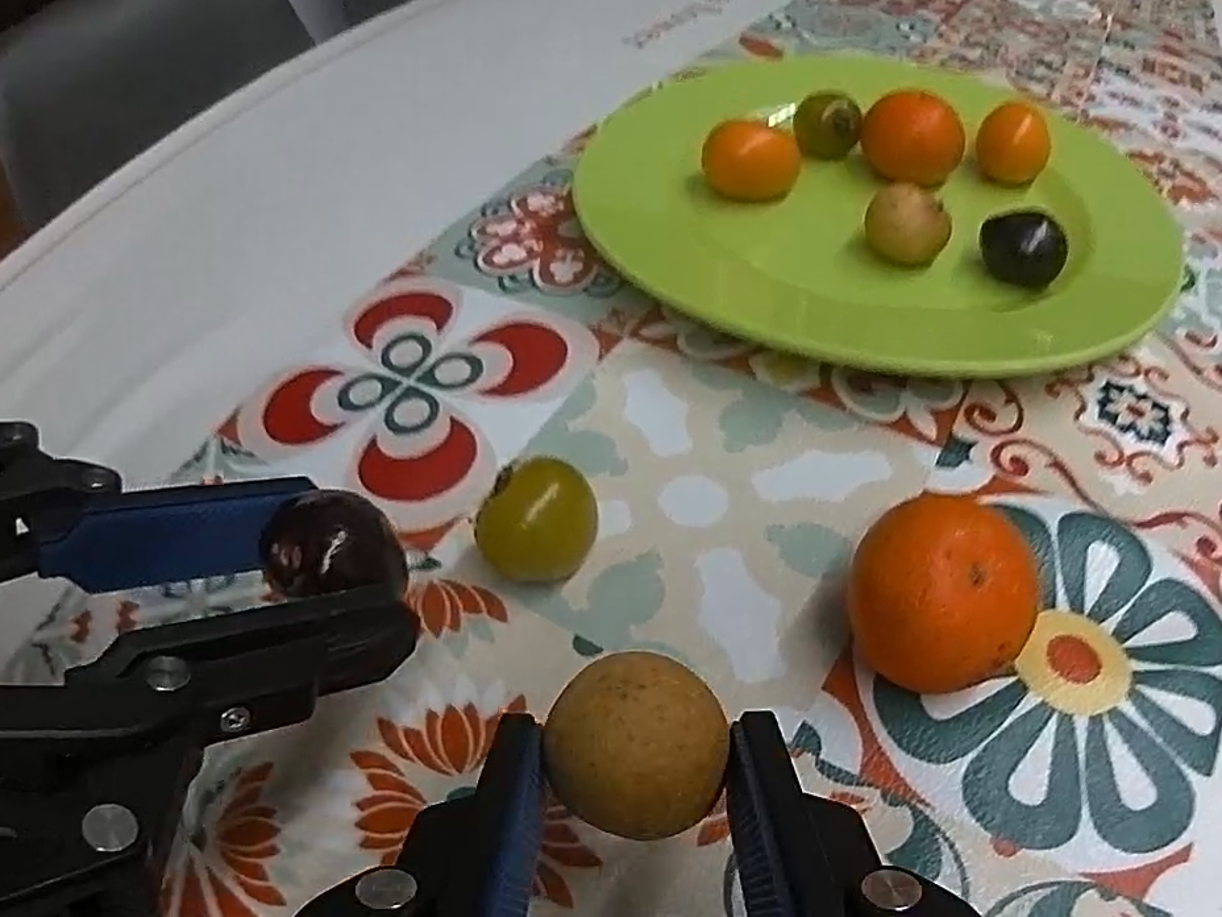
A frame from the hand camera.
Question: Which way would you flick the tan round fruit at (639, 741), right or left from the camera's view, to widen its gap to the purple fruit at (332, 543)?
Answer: right

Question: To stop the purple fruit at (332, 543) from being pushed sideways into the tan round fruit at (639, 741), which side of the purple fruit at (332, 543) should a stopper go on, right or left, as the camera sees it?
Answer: right

